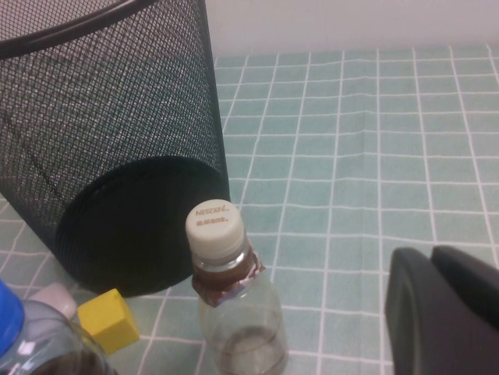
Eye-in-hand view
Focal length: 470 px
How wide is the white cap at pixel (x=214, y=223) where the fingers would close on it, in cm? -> Roughly 3.7 cm.
